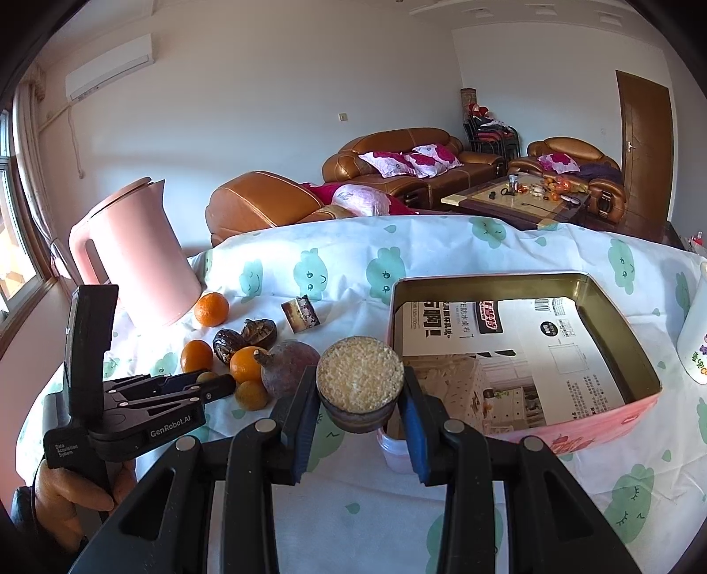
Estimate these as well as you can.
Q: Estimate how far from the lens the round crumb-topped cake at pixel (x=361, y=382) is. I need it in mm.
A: around 97 mm
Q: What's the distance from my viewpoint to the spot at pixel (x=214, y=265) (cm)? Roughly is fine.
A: around 39 cm
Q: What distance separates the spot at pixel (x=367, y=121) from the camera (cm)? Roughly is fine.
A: around 251 cm
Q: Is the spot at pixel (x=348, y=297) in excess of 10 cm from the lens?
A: yes
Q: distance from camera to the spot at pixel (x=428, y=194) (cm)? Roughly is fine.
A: around 207 cm
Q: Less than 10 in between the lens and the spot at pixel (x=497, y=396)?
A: yes
